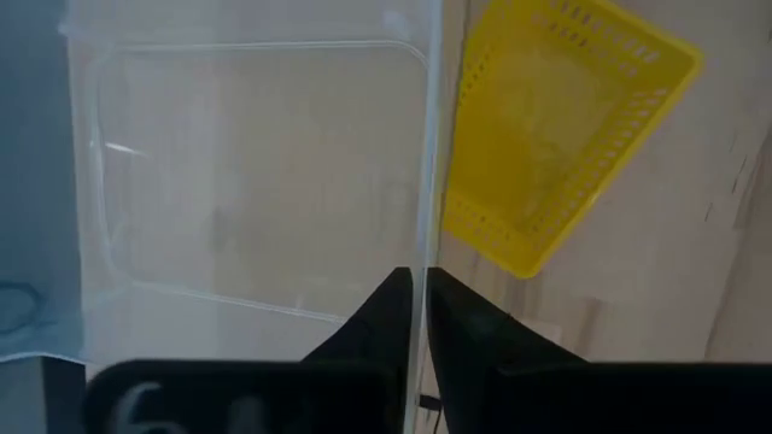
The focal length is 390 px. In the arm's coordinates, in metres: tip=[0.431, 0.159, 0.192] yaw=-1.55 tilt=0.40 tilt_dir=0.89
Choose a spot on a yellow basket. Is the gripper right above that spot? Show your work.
Yellow basket: pixel (577, 74)
Spot straight below the gripper: (480, 224)
Gap right in the image ≈ 0.062 m
Gap up in the image ≈ 0.103 m
Image right, in the arm's axes = (cos(yaw), sin(yaw)) = (cos(-1.55), sin(-1.55)) = (0.021, -1.000)
Image up, in the arm's axes = (-sin(yaw), cos(yaw)) = (1.000, 0.021)
Move = gap right * image right + gap up * image up = 0.062 * (0.021, -1.000) + 0.103 * (1.000, 0.021) = (0.104, -0.060) m
Target = tip + move = (0.431, 0.159) + (0.104, -0.060) = (0.535, 0.099) m
Distance to move = sqrt(0.104^2 + (-0.060)^2) = 0.120 m
Lined up (within 0.02 m)? 0.120 >= 0.02, so no
